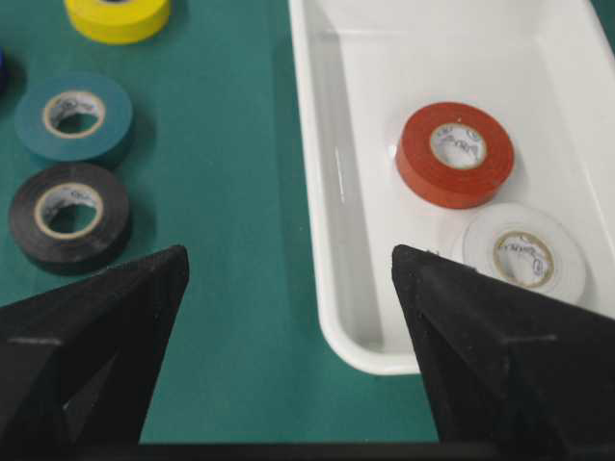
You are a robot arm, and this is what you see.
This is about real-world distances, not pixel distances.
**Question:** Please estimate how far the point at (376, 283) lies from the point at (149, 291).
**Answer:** 25.1 centimeters

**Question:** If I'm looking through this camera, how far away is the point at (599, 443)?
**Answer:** 7.8 centimeters

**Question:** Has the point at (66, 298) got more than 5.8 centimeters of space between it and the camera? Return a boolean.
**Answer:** true

